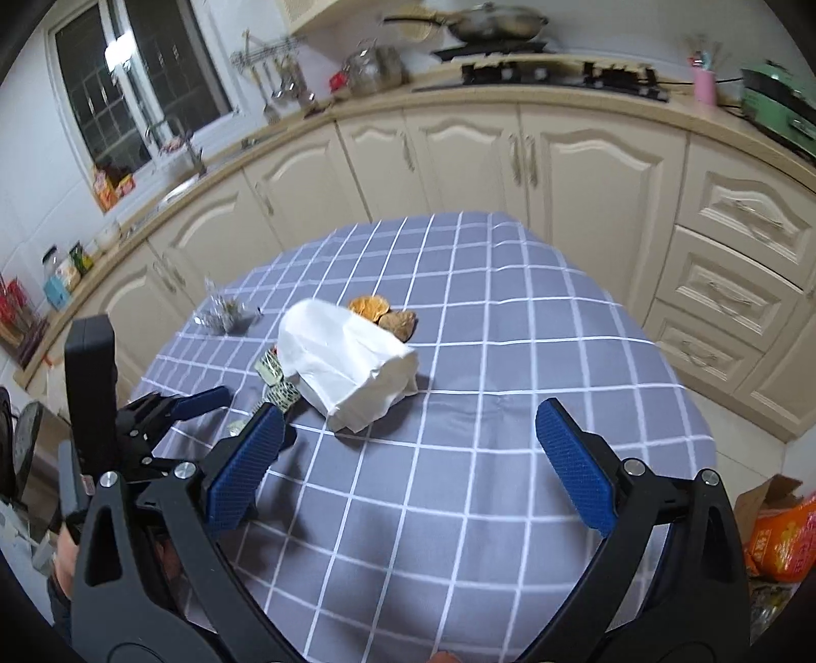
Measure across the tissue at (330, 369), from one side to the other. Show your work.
True span ≈ 6.4 cm
Edges: (302, 394), (379, 327)
Span in pixels = sqrt((379 - 302)^2 + (394 - 327)^2) = 102 px
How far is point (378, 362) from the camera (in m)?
0.174
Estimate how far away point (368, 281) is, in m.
0.297
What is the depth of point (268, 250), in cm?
114.5
